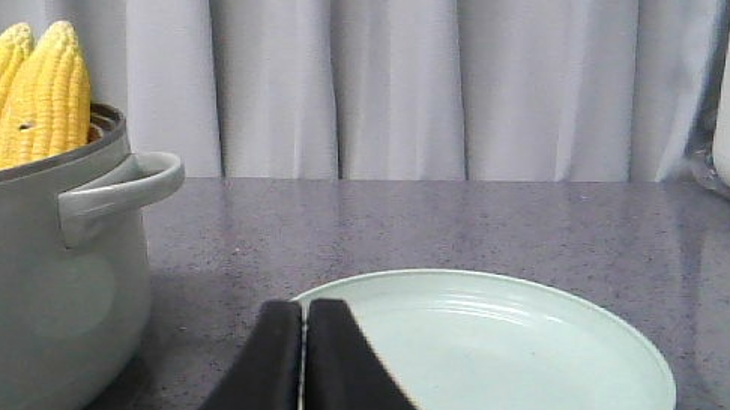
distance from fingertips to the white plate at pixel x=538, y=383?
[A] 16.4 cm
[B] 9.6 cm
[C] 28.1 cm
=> C
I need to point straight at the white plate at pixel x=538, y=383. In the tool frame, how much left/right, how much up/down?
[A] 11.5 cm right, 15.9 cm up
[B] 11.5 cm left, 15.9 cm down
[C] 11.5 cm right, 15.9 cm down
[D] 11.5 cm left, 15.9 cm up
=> C
